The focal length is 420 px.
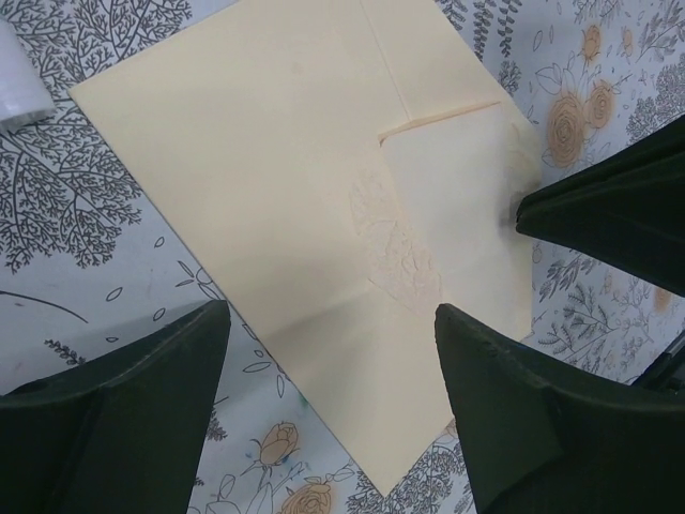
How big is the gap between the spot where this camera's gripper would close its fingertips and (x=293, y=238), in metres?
0.03

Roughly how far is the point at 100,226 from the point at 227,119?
0.05m

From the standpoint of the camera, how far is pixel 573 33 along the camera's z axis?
240 millimetres

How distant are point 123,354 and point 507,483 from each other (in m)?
0.09

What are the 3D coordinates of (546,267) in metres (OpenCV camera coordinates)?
(0.133, 0.004, 0.262)

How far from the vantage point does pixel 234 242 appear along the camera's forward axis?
0.495ft

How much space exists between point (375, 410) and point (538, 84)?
19.6cm

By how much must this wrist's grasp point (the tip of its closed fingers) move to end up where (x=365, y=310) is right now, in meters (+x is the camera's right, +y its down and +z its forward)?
(0.015, 0.004, 0.038)

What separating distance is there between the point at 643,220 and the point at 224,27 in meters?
0.18

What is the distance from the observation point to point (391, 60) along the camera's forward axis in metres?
0.17

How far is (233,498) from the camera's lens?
0.17m

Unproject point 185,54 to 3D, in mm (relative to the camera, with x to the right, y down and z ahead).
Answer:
(-47, -66, 133)

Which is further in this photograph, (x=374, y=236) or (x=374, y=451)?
(x=374, y=451)

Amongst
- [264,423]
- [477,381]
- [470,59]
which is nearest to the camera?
[477,381]

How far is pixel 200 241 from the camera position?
144mm

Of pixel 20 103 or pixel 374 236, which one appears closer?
pixel 20 103

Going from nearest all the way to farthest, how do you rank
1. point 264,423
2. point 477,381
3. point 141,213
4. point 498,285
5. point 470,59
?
point 477,381
point 141,213
point 264,423
point 470,59
point 498,285

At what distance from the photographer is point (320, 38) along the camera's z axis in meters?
0.16

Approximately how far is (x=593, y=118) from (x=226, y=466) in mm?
288

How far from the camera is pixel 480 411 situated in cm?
10.4

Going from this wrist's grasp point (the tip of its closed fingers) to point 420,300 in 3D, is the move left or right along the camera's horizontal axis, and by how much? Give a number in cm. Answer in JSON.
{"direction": "right", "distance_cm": 4.3}

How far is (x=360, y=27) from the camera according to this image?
0.541ft

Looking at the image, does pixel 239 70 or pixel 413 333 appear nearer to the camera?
pixel 239 70

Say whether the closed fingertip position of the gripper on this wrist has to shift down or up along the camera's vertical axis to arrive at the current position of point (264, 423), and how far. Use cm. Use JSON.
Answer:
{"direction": "down", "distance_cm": 4.8}

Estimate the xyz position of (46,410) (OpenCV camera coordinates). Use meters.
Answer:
(-0.039, 0.020, 0.056)

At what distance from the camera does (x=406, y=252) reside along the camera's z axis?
196mm
